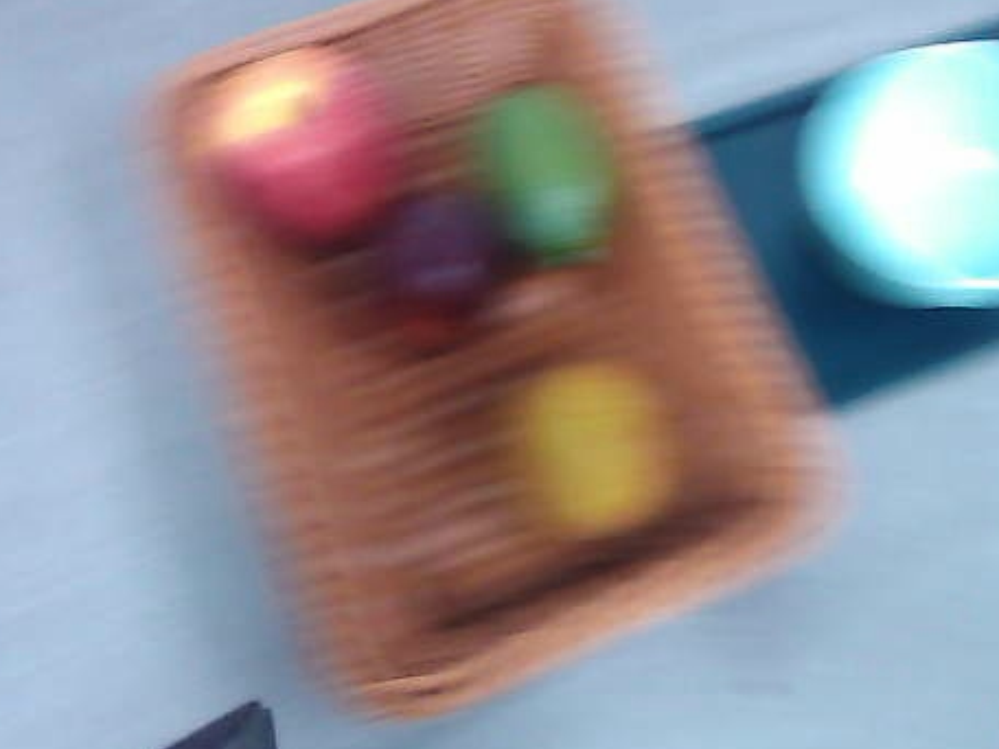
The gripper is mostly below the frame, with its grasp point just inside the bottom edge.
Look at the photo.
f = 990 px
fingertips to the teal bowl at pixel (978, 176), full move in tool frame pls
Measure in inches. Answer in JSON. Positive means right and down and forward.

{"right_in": 6.0, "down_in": -1.7, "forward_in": 15.1}

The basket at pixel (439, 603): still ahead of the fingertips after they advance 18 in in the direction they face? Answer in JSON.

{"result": false}

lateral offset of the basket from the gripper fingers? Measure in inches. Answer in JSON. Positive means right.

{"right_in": -3.4}

